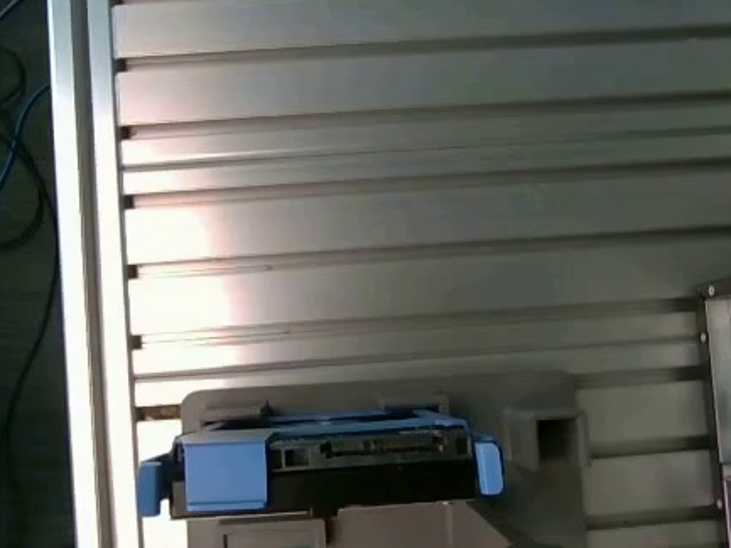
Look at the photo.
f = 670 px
Which one is closer to the lens, the spot at pixel x=367, y=474 or the spot at pixel x=152, y=223, in this image?
spot at pixel x=367, y=474
Please tell me the depth of the spot at pixel x=647, y=59 as seen from the camera. [centimetres] Digits only.
40.5
Give me the depth of the spot at pixel x=471, y=137. [centimetres] Digits only.
39.3
